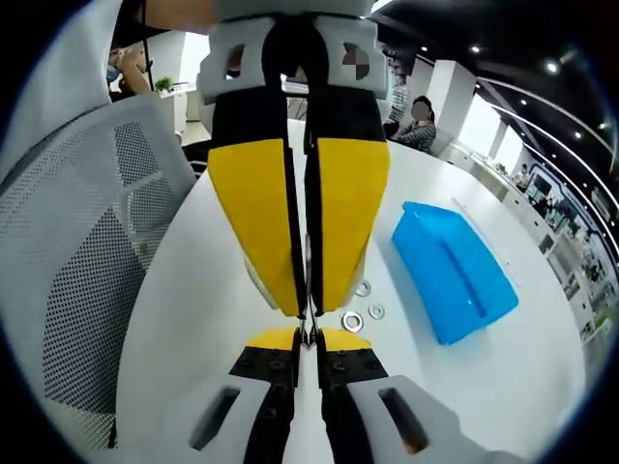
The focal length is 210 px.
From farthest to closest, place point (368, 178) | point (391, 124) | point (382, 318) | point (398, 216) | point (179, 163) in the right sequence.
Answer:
point (391, 124) > point (398, 216) > point (179, 163) > point (382, 318) > point (368, 178)

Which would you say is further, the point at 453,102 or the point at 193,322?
the point at 453,102

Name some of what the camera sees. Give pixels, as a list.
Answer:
- tweezers [307,332]
- grey mesh chair [86,232]
- blue container [455,272]

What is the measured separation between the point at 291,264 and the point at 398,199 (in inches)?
13.52

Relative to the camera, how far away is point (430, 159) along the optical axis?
0.741 m

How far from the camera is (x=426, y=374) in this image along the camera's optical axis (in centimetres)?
12.3

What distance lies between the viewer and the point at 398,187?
0.386 metres

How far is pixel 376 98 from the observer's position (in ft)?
0.177

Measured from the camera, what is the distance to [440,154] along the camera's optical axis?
1820 millimetres

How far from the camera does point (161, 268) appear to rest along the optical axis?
0.495ft

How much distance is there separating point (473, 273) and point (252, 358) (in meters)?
0.281

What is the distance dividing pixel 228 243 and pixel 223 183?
160 millimetres

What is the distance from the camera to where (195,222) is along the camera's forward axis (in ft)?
0.666

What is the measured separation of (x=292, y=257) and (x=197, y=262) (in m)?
0.155

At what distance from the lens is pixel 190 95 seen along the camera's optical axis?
2.707 meters

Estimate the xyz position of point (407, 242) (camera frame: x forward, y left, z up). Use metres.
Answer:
(0.216, -0.111, -0.007)

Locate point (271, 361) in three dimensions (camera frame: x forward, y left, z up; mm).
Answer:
(69, 16, -50)

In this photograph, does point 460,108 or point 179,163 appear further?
point 460,108
